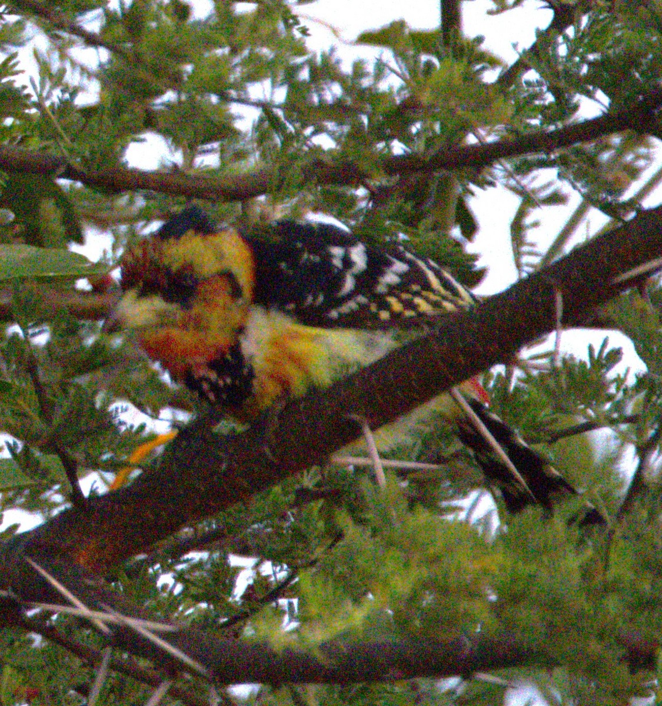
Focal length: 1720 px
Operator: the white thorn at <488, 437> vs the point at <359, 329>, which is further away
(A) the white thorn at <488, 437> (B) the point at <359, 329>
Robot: B
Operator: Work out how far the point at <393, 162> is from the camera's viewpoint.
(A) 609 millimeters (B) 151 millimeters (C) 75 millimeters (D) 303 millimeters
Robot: A
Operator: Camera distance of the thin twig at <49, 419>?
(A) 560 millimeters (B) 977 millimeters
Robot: A
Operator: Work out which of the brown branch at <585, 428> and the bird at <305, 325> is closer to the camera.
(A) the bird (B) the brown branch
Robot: B
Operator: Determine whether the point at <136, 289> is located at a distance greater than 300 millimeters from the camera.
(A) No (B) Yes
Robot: B
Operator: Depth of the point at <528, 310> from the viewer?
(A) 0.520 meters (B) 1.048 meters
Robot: A
